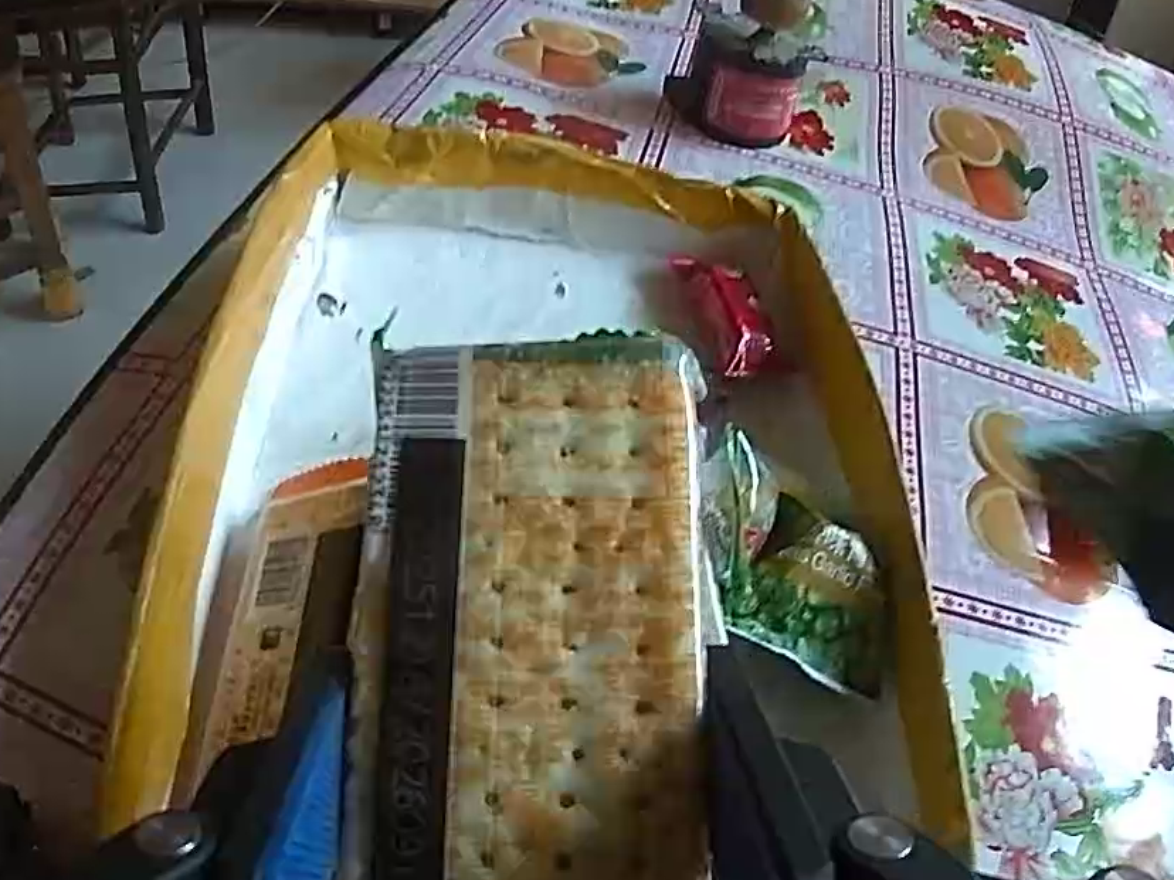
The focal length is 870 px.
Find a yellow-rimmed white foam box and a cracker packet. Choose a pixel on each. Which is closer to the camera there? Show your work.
Yellow-rimmed white foam box: pixel (420, 234), depth: about 32.4 cm
Cracker packet: pixel (522, 867), depth: about 9.5 cm
Compare the depths: 9.5 < 32.4
Answer: cracker packet
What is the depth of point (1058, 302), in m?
0.36
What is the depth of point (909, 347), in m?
0.33
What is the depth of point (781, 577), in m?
0.22
